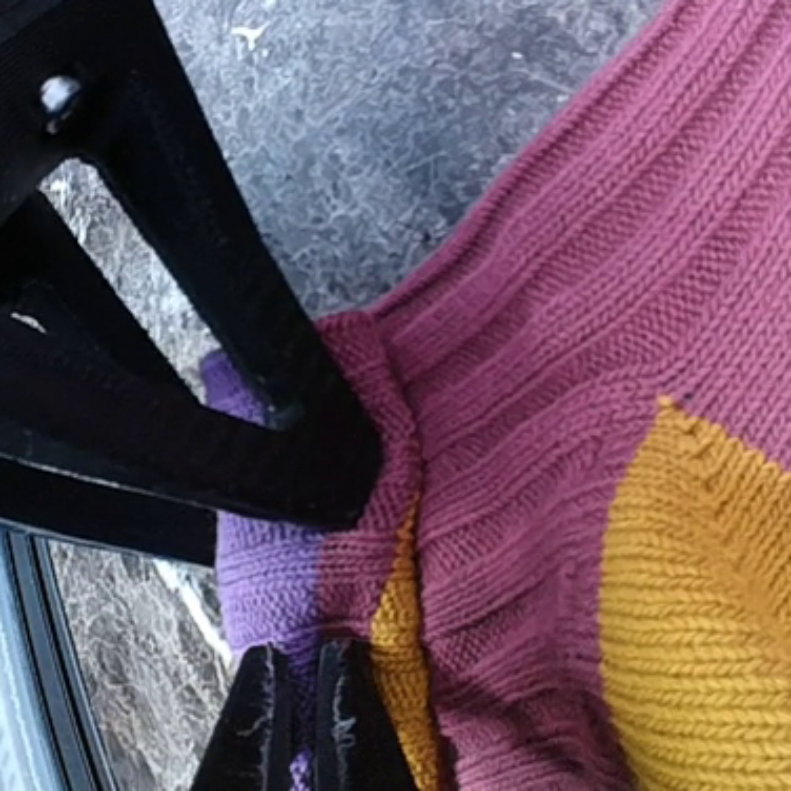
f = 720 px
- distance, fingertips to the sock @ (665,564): 5.6 centimetres
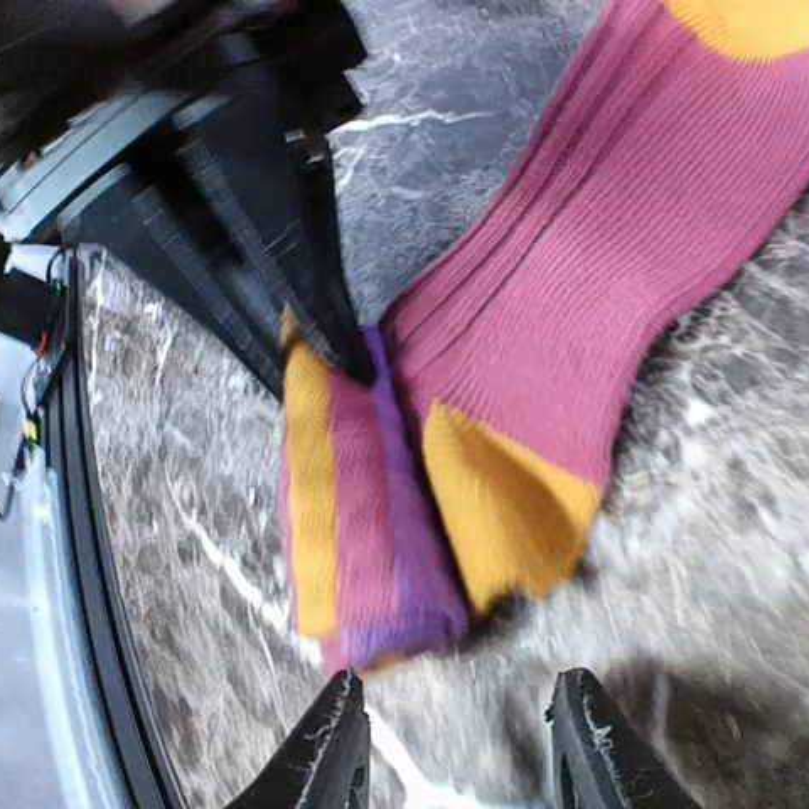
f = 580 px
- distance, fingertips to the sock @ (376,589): 2.5 centimetres
